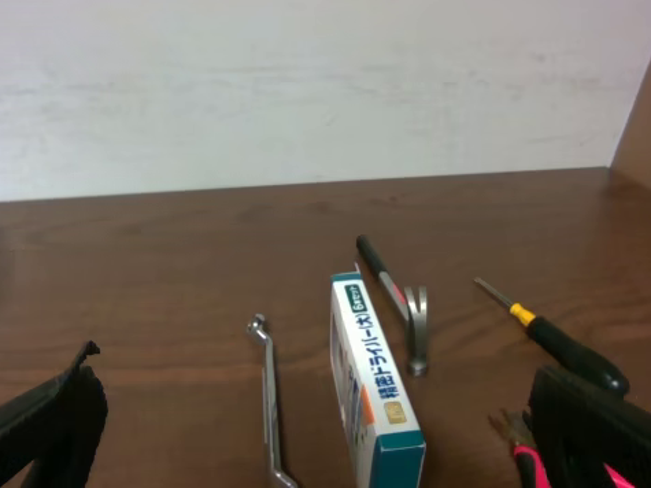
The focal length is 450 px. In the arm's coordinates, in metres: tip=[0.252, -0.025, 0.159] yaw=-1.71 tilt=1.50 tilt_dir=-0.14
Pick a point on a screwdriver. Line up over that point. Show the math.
Screwdriver: pixel (573, 355)
Going straight down, the gripper lands: below the picture
Gap right in the picture ~ 0.182 m
Gap up in the picture ~ 0.172 m
Picture right, in the arm's axes = (cos(yaw), sin(yaw)) = (cos(-1.71), sin(-1.71)) = (-0.139, -0.990)
Picture up, in the arm's axes = (-sin(yaw), cos(yaw)) = (0.990, -0.139)
Move = gap right * picture right + gap up * picture up = 0.182 * (-0.139, -0.990) + 0.172 * (0.990, -0.139) = (0.145, -0.204) m
Goal = tip + move = (0.252, -0.025) + (0.145, -0.204) = (0.397, -0.229) m
Length of the move = sqrt(0.145**2 + (-0.204)**2) = 0.250 m
Lined up already (within 0.02 m)? 0.250 >= 0.02, so no
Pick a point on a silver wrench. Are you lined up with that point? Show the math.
Silver wrench: pixel (269, 405)
Going straight down, the gripper lands: below the picture
Gap right in the picture ~ -0.035 m
Gap up in the picture ~ 0.141 m
Picture right, in the arm's axes = (cos(yaw), sin(yaw)) = (cos(-1.71), sin(-1.71)) = (-0.139, -0.990)
Picture up, in the arm's axes = (-sin(yaw), cos(yaw)) = (0.990, -0.139)
Move = gap right * picture right + gap up * picture up = -0.035 * (-0.139, -0.990) + 0.141 * (0.990, -0.139) = (0.144, 0.015) m
Goal = tip + move = (0.252, -0.025) + (0.144, 0.015) = (0.396, -0.010) m
Length of the move = sqrt(0.144**2 + 0.015**2) = 0.145 m
Lined up (within 0.02 m)? 0.145 >= 0.02, so no
